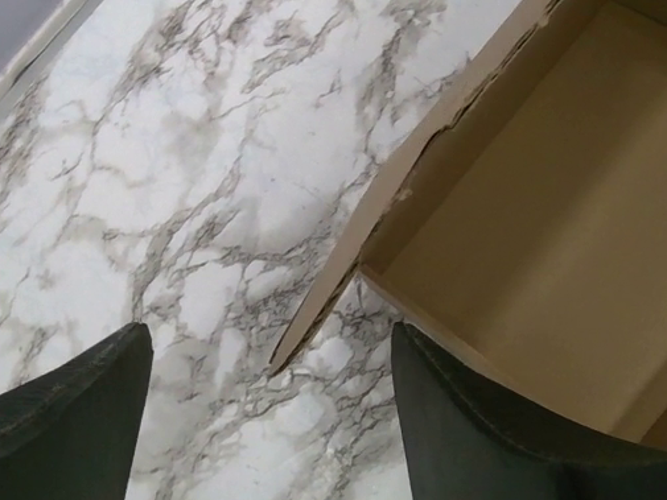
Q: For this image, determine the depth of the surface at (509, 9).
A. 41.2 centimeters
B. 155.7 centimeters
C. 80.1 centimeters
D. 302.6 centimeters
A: A
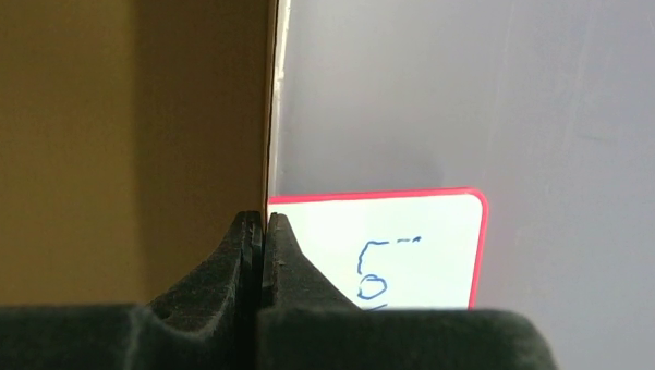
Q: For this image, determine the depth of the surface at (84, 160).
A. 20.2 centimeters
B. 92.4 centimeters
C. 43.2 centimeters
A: A
